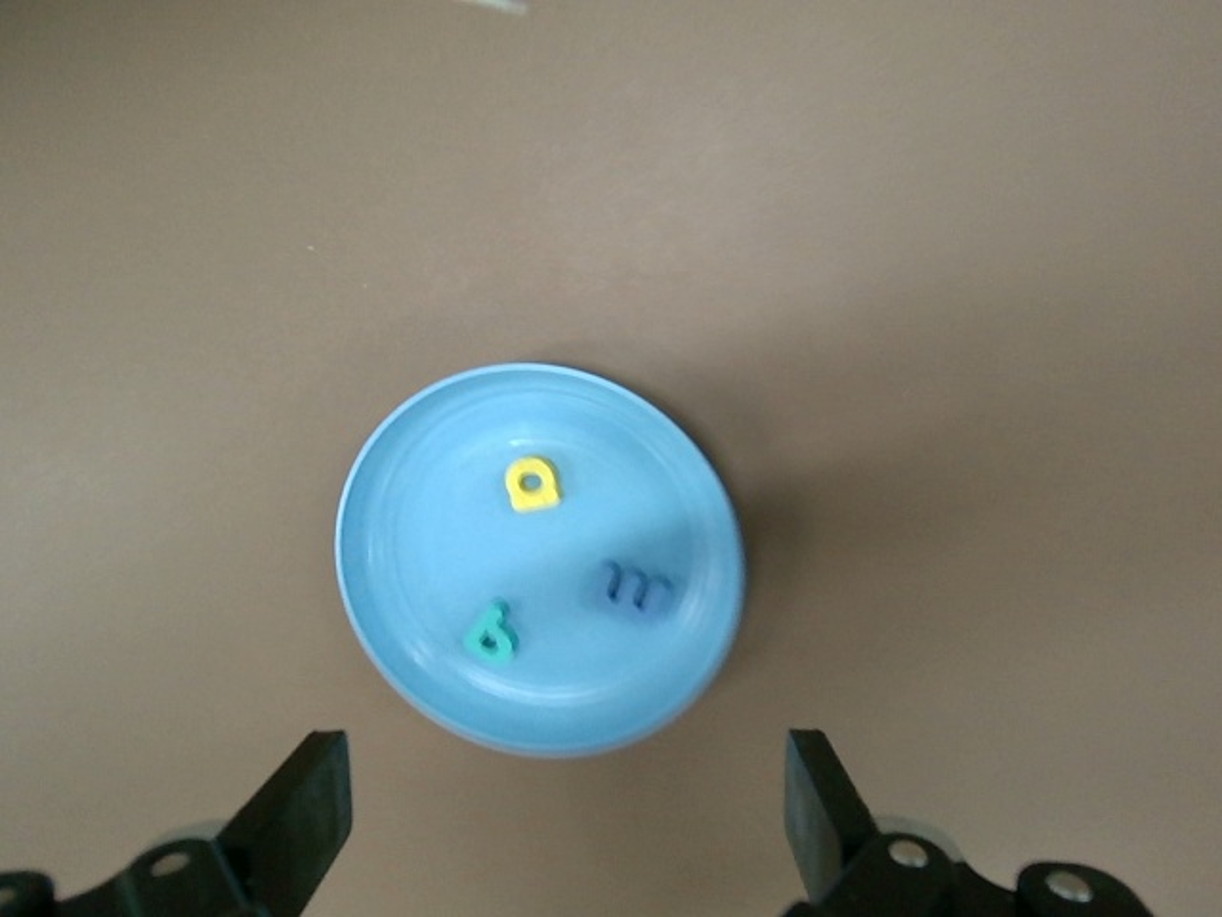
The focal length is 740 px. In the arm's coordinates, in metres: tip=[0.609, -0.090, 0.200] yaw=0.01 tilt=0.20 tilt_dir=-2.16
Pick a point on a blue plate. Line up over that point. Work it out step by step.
Blue plate: pixel (613, 581)
Where the gripper would land: (643, 490)
Offset right in the picture ≈ -0.015 m
Offset up in the picture ≈ -0.047 m
Picture right, in the arm's axes = (cos(yaw), sin(yaw)) = (cos(0.01), sin(0.01)) = (1.000, 0.010)
Picture up, in the arm's axes = (-sin(yaw), cos(yaw)) = (-0.010, 1.000)
Move = offset right × picture right + offset up × picture up = -0.015 × (1.000, 0.010) + (-0.047) × (-0.010, 1.000) = (-0.015, -0.047) m
Target = tip + move = (0.609, -0.090) + (-0.015, -0.047) = (0.594, -0.137) m
Distance to move = √((-0.015)² + (-0.047)²) = 0.049 m
Lined up already (within 0.02 m)? 0.049 ≥ 0.02, so no
